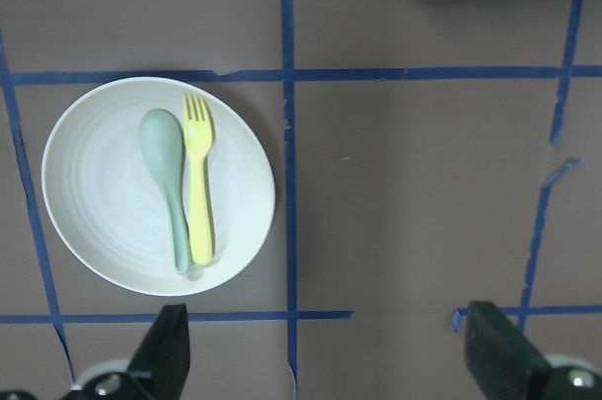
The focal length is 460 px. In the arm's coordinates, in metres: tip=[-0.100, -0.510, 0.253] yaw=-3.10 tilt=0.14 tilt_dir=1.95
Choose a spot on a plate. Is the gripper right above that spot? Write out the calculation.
Plate: at (97, 213)
Going straight down, the gripper lands at: (297, 144)
Offset right in the picture ≈ -0.186 m
Offset up in the picture ≈ -0.058 m
Picture right, in the arm's axes = (cos(yaw), sin(yaw)) = (cos(-3.10), sin(-3.10)) = (-0.999, -0.042)
Picture up, in the arm's axes = (-sin(yaw), cos(yaw)) = (0.042, -0.999)
Move = offset right × picture right + offset up × picture up = -0.186 × (-0.999, -0.042) + (-0.058) × (0.042, -0.999) = (0.183, 0.066) m
New position = tip + move = (-0.100, -0.510) + (0.183, 0.066) = (0.083, -0.444) m
Distance to move = √(0.183² + 0.066²) = 0.195 m
Lined up (within 0.02 m)? 0.195 ≥ 0.02, so no
